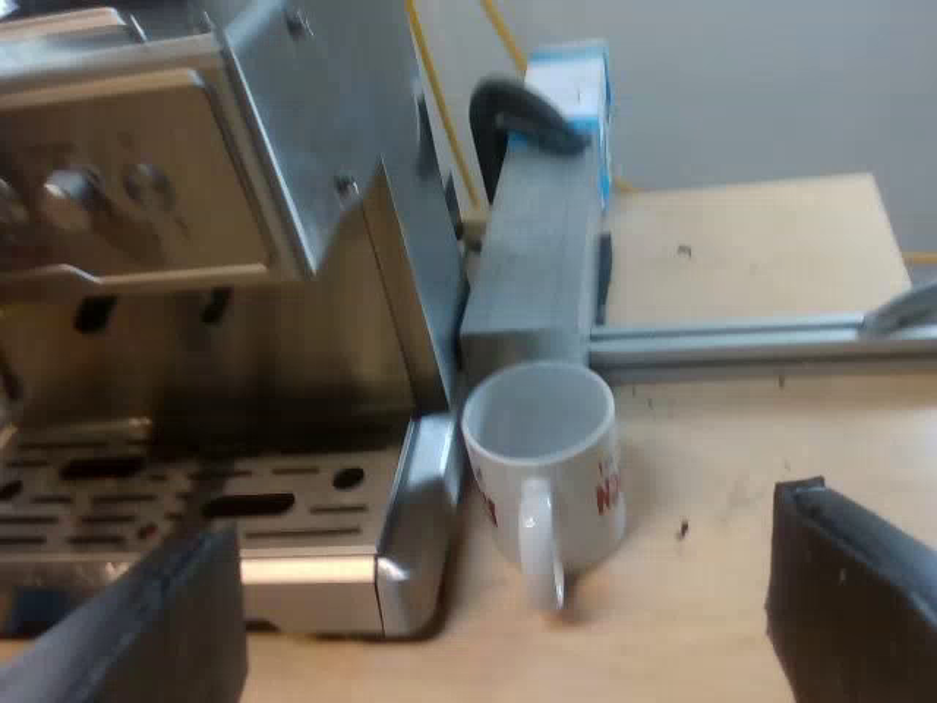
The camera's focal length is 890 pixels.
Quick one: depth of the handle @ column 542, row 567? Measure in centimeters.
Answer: It's 43.1 cm away.
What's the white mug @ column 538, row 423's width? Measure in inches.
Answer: 2.9 in, roughly.
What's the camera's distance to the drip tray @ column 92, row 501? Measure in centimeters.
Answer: It's about 53.4 cm away.
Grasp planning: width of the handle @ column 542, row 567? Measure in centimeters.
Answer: I'd estimate 1.8 cm.
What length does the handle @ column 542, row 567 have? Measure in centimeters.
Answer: 6.5 cm.
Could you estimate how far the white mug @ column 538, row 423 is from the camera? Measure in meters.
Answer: Roughly 0.515 m from the viewpoint.
